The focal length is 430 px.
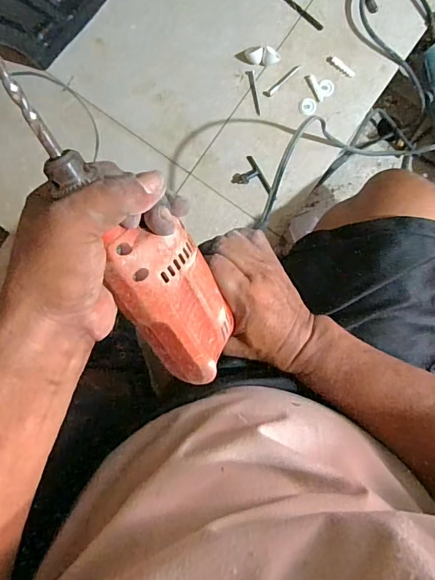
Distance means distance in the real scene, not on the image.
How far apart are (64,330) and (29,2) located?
510 millimetres

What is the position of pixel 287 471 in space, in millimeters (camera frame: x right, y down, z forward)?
(49, 120, 314)

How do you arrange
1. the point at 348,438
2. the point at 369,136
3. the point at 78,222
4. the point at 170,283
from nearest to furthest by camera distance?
the point at 78,222, the point at 170,283, the point at 348,438, the point at 369,136

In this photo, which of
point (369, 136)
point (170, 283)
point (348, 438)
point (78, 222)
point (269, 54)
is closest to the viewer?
point (78, 222)

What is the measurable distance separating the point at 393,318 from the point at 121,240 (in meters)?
0.33

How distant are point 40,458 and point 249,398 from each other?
163 millimetres

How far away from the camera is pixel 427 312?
48.8cm

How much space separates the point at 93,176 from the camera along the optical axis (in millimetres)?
262

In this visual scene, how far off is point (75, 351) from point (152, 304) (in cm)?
5.5

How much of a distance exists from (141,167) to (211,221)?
0.13 meters

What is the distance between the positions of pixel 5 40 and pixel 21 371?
503 millimetres

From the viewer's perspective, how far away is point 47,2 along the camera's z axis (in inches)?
21.58

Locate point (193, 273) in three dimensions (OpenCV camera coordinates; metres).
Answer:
(-0.017, -0.014, 0.321)

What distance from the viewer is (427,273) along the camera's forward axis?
0.49 meters

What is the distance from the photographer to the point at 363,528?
243 mm

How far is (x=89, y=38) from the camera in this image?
1.999ft

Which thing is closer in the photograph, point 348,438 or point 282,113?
point 348,438

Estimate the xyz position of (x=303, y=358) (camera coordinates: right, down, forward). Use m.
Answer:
(0.081, 0.061, 0.411)

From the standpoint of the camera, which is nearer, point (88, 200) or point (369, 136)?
point (88, 200)

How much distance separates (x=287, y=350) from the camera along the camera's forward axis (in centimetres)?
41.1

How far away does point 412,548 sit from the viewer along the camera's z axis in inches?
8.89

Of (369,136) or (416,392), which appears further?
(369,136)

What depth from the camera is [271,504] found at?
1.007 feet
